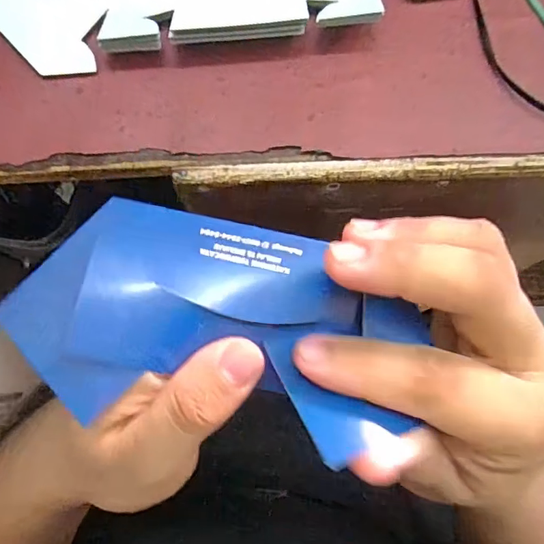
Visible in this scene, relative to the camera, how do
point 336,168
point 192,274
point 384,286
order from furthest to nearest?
point 336,168
point 192,274
point 384,286

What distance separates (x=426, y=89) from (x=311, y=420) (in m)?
0.333

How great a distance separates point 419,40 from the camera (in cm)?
40.0

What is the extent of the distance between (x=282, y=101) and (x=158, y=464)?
31.4cm

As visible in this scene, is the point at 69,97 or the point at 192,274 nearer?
the point at 192,274

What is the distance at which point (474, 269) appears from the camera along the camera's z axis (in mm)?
136

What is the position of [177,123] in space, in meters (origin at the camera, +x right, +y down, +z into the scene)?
(-0.078, -0.121, 0.387)

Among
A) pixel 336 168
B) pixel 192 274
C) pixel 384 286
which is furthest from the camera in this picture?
pixel 336 168

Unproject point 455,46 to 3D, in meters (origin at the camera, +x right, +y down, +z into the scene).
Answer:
(0.151, -0.186, 0.397)

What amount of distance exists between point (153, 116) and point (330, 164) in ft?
0.497

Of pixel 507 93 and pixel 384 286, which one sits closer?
pixel 384 286

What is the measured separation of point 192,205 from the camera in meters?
0.400

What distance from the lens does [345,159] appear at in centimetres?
37.1

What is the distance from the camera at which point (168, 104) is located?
39.1cm

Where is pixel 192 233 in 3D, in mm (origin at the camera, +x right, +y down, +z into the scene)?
(-29, -13, 165)

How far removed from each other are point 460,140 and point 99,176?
29.3cm

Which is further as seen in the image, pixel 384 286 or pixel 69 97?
pixel 69 97

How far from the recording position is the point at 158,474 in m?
0.152

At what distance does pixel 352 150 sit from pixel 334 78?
0.066 metres

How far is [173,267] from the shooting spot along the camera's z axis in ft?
0.522

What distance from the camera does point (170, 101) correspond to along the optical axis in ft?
1.285

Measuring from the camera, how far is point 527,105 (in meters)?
0.383

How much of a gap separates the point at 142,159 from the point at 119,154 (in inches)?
0.80
